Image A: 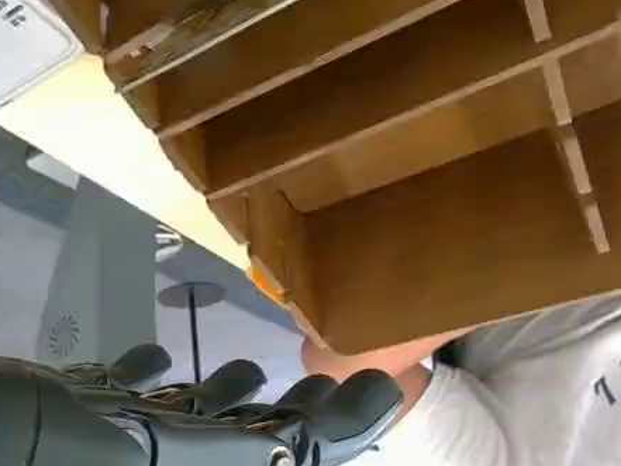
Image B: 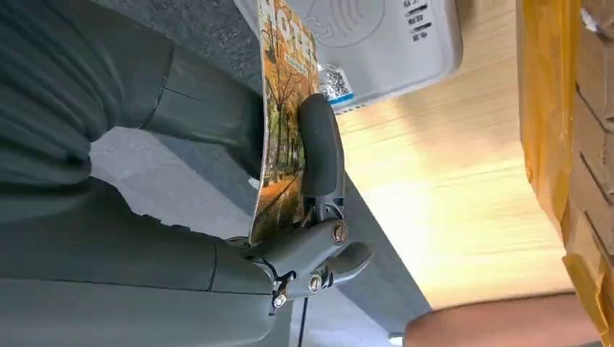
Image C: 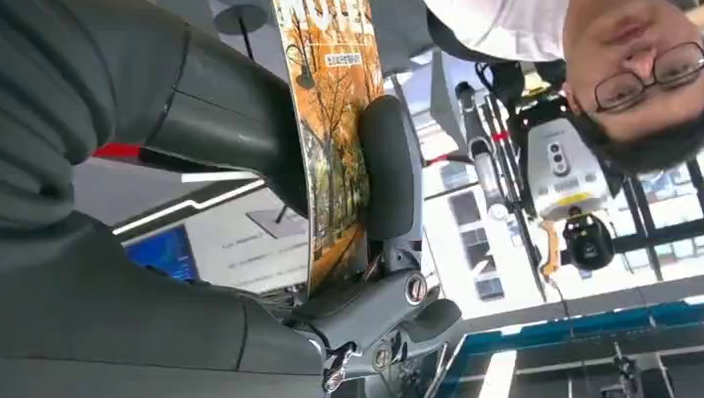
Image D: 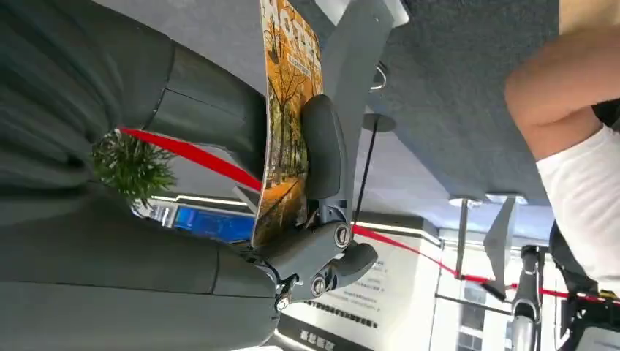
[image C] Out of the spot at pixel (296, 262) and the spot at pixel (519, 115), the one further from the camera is the spot at pixel (296, 262).
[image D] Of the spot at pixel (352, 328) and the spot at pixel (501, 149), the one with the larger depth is the spot at pixel (352, 328).
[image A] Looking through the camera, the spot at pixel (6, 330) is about 257.4 centimeters away.
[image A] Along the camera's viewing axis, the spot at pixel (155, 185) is 35.4 centimeters out.
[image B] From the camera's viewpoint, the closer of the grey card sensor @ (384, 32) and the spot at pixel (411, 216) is the grey card sensor @ (384, 32).
